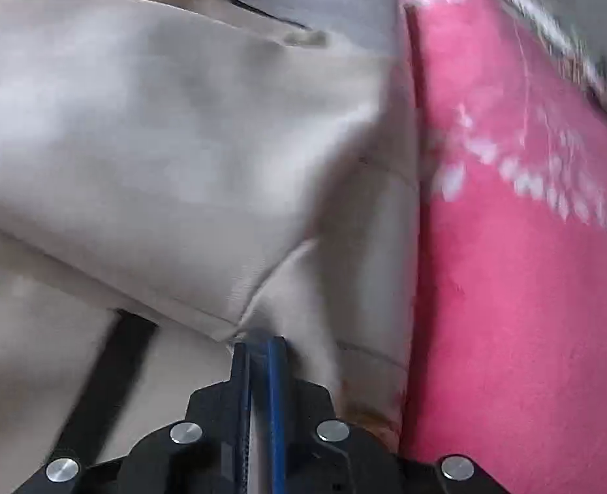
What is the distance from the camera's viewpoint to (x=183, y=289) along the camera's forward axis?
0.13 m

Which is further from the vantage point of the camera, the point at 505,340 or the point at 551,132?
the point at 551,132

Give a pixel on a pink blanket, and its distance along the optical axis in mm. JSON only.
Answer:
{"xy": [555, 251], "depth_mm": 189}

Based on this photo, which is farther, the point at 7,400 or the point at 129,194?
the point at 129,194

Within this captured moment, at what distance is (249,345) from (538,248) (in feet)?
0.52

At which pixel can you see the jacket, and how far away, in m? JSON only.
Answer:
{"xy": [68, 118], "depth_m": 0.151}

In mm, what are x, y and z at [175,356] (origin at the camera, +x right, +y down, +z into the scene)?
(-43, 37, 126)

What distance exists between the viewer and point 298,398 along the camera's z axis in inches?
3.60

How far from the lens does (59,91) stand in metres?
0.16

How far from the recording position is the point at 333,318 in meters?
0.15

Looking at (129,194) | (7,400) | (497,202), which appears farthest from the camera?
(497,202)

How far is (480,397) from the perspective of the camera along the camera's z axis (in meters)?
0.14

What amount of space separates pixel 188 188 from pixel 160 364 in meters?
0.07

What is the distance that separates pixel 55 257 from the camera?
13.1 centimetres

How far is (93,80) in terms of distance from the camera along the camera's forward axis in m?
0.17

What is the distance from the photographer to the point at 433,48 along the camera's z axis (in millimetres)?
353

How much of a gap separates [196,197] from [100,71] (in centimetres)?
10.0

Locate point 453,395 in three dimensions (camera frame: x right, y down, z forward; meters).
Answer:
(0.062, 0.059, 0.149)

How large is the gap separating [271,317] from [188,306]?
1.14 inches
